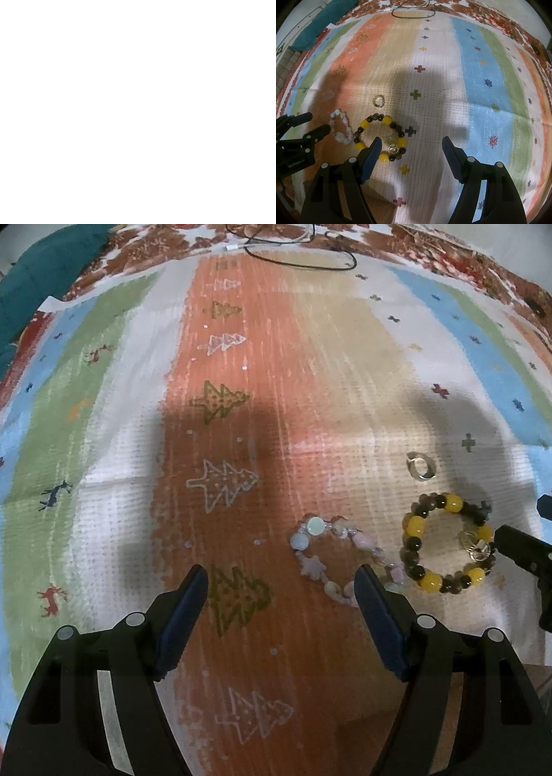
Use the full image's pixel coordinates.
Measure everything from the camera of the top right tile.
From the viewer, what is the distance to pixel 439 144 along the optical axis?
0.142 meters

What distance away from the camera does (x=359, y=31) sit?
0.246 m

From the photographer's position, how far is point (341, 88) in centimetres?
17.8

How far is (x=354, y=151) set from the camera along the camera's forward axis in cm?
14.3

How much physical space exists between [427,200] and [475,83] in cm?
21.6

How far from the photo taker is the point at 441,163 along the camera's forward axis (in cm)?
13.4

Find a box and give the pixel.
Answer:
(379, 212)

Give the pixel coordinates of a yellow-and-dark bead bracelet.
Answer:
[381, 136]

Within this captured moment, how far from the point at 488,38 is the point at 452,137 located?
38.5 cm

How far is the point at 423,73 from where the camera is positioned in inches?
7.02

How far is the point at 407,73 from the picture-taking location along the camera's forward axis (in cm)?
18.0

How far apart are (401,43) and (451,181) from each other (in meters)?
0.289

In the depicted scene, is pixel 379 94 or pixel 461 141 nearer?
pixel 461 141

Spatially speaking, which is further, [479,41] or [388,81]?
[479,41]

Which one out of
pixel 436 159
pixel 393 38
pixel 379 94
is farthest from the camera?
pixel 393 38

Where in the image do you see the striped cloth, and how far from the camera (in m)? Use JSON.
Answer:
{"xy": [474, 68], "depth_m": 0.182}

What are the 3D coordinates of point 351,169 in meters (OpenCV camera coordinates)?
(-0.045, 0.042, 0.060)

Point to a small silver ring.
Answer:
[378, 101]

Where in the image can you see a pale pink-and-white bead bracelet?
(342, 128)

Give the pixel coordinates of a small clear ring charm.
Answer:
(391, 143)

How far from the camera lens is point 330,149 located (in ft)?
0.463

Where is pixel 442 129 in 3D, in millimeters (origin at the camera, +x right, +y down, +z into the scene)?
(42, 24, 148)

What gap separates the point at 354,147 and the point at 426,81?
16.1cm
